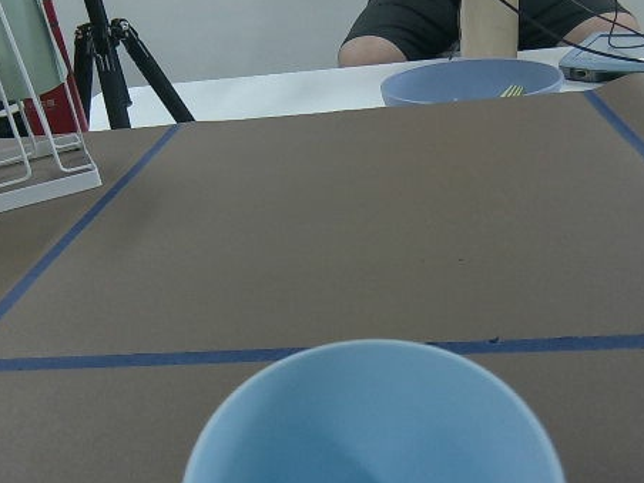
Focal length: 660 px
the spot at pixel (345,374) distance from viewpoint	15.2 cm.
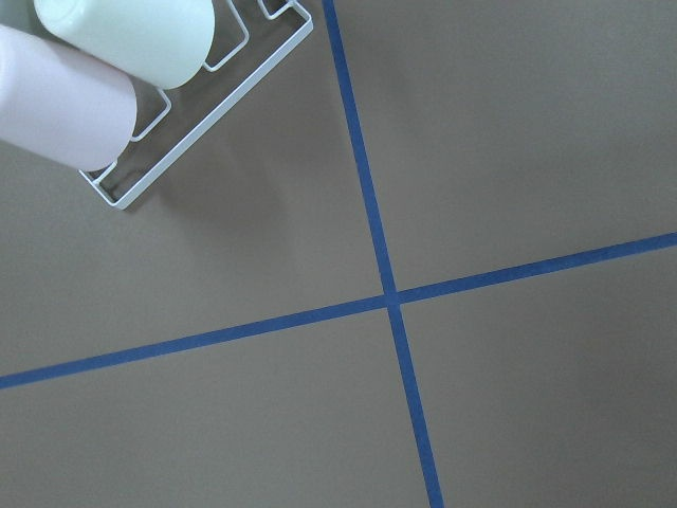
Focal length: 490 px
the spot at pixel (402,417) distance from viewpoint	37.0 cm.
